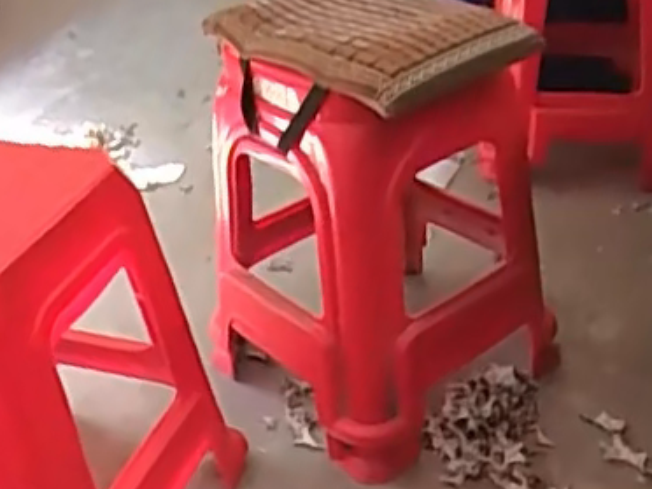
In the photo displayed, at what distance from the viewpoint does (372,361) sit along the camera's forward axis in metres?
1.261

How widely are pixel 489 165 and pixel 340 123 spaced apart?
2.747 ft

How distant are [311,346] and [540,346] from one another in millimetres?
371

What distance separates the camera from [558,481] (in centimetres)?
125.3

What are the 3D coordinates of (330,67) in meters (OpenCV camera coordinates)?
(0.005, -0.206, 1.131)

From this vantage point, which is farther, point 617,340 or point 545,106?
point 545,106

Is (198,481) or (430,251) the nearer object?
(198,481)

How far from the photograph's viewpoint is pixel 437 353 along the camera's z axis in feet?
4.230

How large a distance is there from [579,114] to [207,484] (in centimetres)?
100.9

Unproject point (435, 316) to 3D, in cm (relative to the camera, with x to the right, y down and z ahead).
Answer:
(14.0, 9.2, 124.9)

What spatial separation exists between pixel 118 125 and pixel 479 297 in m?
1.328

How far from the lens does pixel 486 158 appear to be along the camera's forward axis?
190.5 centimetres

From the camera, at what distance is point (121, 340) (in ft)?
4.309

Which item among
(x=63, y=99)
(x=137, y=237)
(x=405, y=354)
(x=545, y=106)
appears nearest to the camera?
(x=137, y=237)

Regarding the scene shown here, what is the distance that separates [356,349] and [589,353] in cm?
46.9

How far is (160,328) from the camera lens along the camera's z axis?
1.190 meters

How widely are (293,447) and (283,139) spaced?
444 mm

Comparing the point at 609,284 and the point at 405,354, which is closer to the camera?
the point at 405,354

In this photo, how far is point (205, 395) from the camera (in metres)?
1.243

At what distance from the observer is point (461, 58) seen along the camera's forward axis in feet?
3.681

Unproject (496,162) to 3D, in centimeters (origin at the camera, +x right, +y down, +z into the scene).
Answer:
(33.5, -16.2, 191.9)

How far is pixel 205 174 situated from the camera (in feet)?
6.546

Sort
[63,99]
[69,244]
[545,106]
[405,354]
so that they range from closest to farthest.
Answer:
[69,244]
[405,354]
[545,106]
[63,99]
